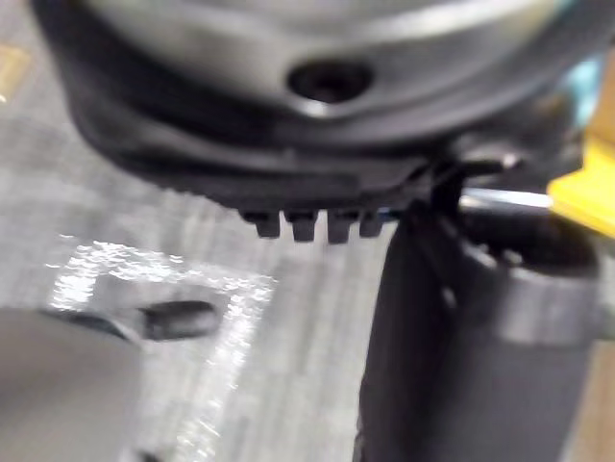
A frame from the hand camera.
> i need the depth for pixel (321, 340)
I need it in cm. Round it. Number only.
71
> depth from camera for pixel (431, 307)
I need it in cm. Round it. Number only.
6
> Estimate the distance that separates pixel (394, 399) and pixel (201, 220). I need it in cm. Round it. Number only.
62
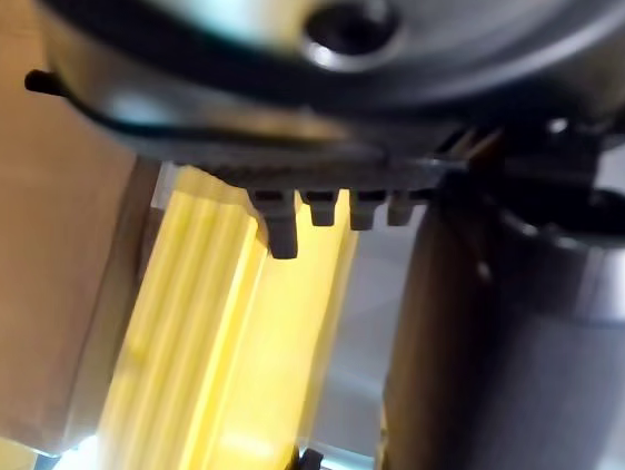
> i need the depth for pixel (311, 266)
I need it in cm. Round it. Number only.
24
> depth from camera for pixel (409, 145)
I need it in cm. Round it. Number only.
5
> Estimate the distance that separates pixel (196, 218) and pixel (150, 452). I need it in cm. Round it. Number only.
9
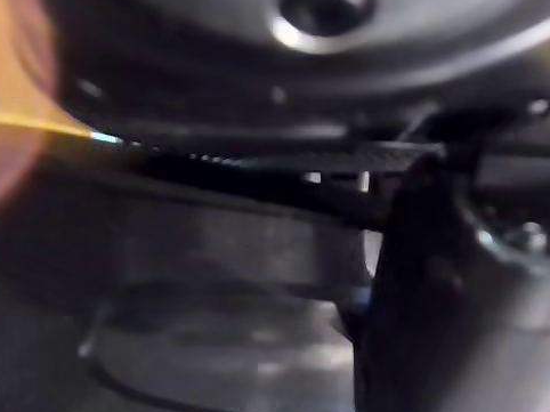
> i need the depth for pixel (467, 300)
I need it in cm. Round it. Number only.
5
> depth from camera for pixel (531, 18)
I need it in cm. Round it. Number only.
4
> Estimate the distance that separates pixel (531, 18) and pixel (26, 151). I need it in cm. Round it. Number only.
10
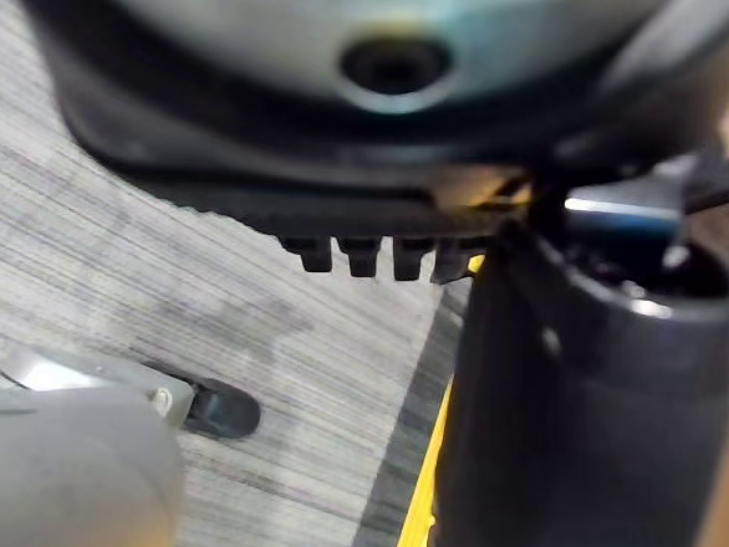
> i need the depth for pixel (163, 287)
I need it in cm. Round it. Number only.
58
> depth from camera for pixel (37, 331)
I need it in cm. Round it. Number only.
51
> Estimate the distance that separates pixel (5, 395) and pixel (37, 331). I need it in cm. Round it. Number only.
49
